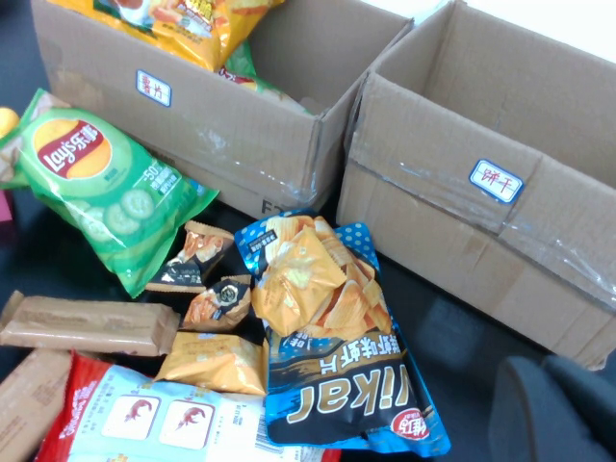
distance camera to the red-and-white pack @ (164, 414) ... 15.5 inches
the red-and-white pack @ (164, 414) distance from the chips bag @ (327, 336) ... 5.6 inches
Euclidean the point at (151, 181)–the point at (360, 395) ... 10.6 inches
